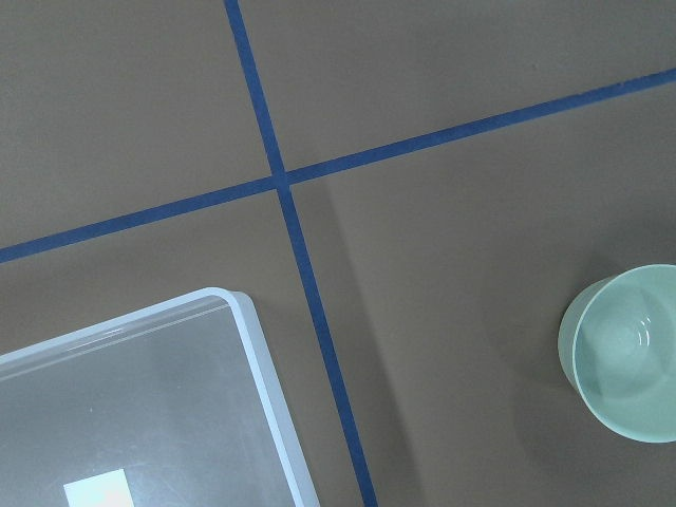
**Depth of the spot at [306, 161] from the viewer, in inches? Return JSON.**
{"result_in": 14.2}

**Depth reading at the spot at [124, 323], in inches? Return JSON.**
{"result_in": 10.0}

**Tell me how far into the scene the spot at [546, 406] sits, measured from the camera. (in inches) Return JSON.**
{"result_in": 14.5}

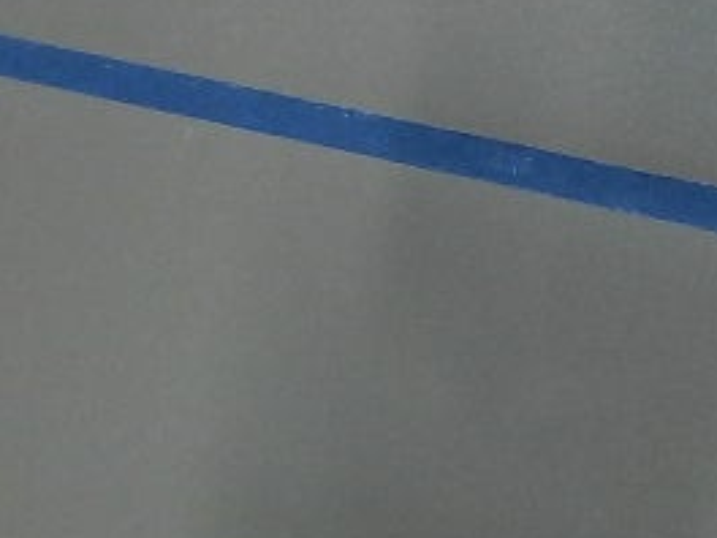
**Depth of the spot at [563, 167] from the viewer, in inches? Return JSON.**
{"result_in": 11.1}

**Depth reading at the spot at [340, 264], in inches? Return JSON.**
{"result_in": 11.6}

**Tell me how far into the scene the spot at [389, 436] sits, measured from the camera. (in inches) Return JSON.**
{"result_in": 11.4}

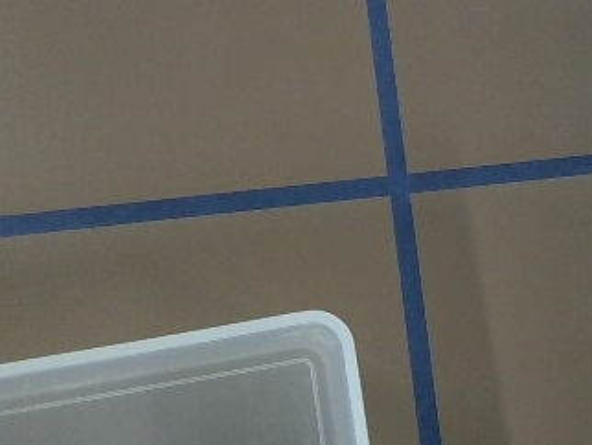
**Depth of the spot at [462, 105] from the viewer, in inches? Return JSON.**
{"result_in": 16.6}

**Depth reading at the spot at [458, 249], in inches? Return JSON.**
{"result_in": 16.1}

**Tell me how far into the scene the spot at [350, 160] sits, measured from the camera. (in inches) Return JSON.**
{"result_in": 16.5}

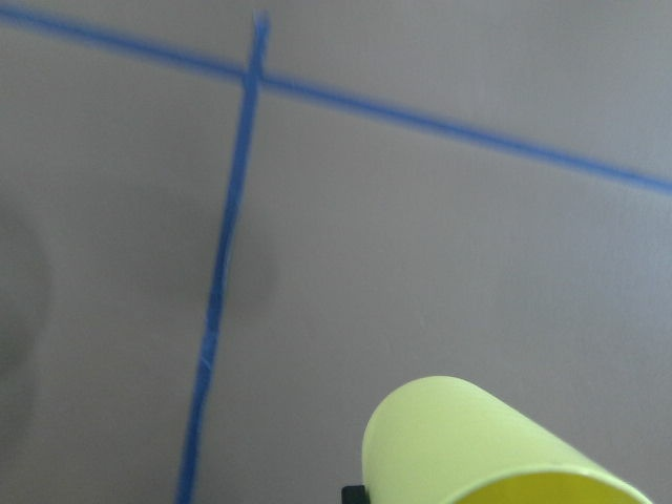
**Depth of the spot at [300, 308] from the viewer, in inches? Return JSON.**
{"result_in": 13.7}

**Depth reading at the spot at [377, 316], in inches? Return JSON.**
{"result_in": 14.1}

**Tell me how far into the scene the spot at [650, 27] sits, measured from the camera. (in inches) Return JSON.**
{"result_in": 16.0}

